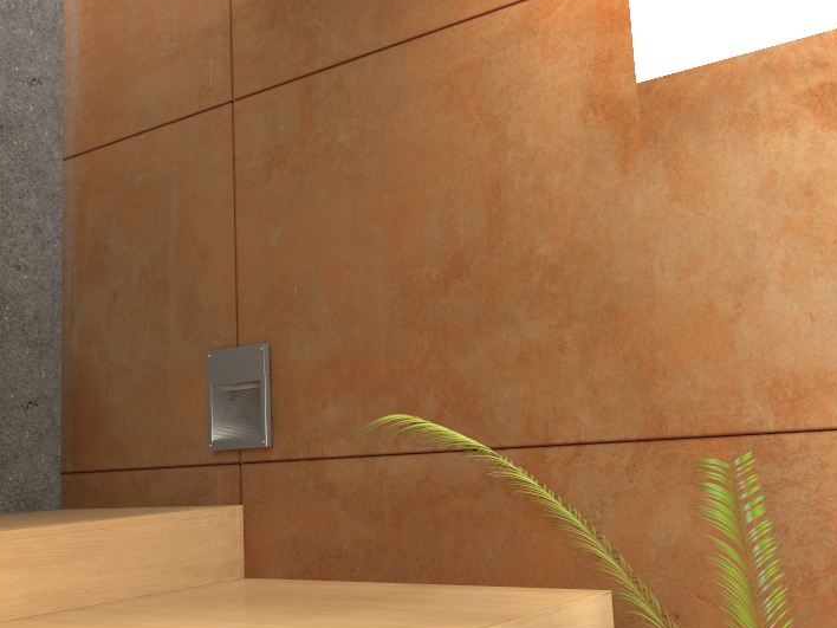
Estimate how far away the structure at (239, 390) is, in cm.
274.3
